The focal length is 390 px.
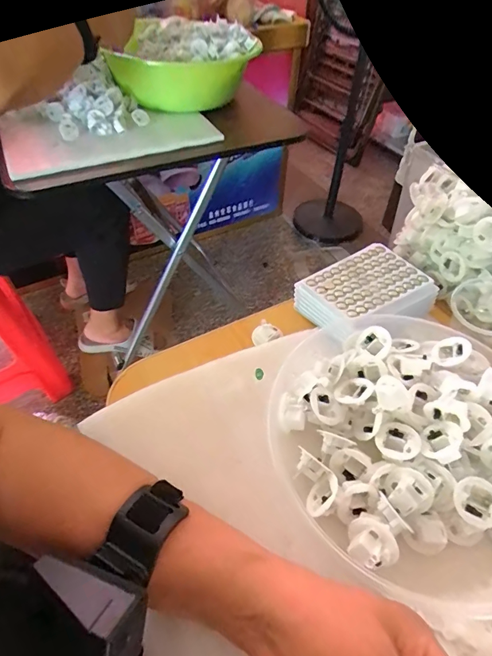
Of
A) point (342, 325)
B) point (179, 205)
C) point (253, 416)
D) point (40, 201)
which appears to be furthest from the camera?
point (179, 205)

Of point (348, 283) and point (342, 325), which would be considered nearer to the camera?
point (342, 325)

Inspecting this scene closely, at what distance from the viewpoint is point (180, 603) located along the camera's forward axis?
229mm

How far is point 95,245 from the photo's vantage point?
1072 millimetres

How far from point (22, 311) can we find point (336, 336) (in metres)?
0.954

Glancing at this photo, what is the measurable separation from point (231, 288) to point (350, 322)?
1.142 m

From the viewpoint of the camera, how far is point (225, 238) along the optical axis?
161.9cm

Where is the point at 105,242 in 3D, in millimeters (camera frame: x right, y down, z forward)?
(-388, -236, 1074)

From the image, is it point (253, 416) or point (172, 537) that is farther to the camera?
point (253, 416)

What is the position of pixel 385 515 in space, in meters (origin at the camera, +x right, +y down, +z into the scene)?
(0.097, 0.131, 0.273)

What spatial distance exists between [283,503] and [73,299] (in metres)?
1.158

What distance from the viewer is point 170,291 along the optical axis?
1.333 metres

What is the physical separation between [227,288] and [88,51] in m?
0.972

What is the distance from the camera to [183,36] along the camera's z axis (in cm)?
82.7

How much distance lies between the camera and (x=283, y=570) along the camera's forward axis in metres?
0.219

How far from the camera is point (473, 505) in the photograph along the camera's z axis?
0.276 meters

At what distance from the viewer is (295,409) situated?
1.041 ft

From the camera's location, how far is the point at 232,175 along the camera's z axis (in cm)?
143.1

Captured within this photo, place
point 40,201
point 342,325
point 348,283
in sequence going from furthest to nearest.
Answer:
point 40,201
point 348,283
point 342,325

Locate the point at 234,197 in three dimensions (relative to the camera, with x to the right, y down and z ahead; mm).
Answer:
(-45, -520, 1556)

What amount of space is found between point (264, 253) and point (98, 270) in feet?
2.198

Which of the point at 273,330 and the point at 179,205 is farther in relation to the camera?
the point at 179,205

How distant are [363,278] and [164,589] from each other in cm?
33.5
